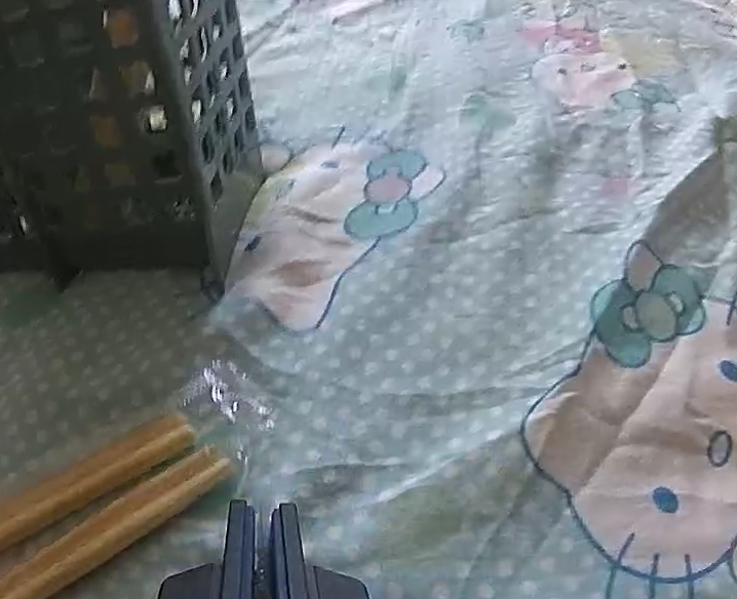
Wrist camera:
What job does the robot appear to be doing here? Possibly picking up the wooden sticks
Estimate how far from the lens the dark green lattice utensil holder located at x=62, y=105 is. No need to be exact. It's 150 mm away.
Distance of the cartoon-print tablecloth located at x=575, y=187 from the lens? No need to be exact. About 212 mm.
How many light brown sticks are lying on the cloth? Two
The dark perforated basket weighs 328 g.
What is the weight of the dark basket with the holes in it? 328 g
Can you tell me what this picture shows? A dark gripper points at a wrinkled, pale green cartoon-print cloth, with two light brown sticks and a dark perforated basket on the left.
